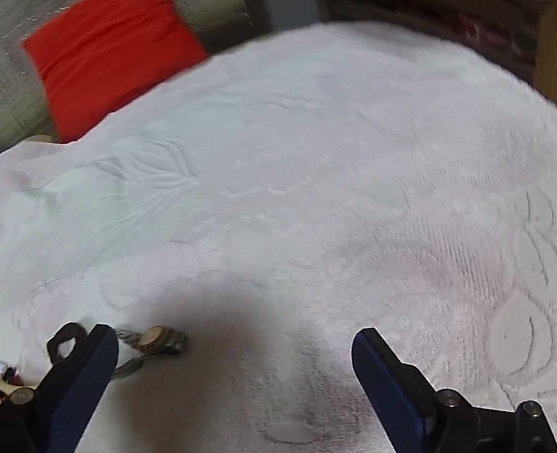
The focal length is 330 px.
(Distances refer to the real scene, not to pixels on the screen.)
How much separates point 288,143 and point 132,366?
0.243 meters

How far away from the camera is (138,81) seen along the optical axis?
0.637 metres

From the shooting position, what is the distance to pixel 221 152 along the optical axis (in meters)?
0.337

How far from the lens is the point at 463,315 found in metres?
0.175

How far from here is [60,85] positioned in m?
0.618

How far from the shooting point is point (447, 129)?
0.897 feet

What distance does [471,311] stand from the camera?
175mm

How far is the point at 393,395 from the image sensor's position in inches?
3.14

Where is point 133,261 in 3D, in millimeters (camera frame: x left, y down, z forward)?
(127, 30, 269)

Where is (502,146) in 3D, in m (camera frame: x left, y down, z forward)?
(-0.209, -0.073, 0.246)

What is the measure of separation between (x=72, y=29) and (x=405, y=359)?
0.932 m

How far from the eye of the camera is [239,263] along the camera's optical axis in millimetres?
241

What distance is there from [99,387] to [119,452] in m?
0.143

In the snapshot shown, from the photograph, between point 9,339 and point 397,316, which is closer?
point 397,316

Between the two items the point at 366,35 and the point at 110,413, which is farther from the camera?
the point at 366,35

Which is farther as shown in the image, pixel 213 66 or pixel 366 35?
pixel 213 66

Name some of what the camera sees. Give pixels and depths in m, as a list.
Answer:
- watch [154, 338]: 0.209 m

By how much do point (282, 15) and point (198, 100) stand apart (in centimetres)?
67.9
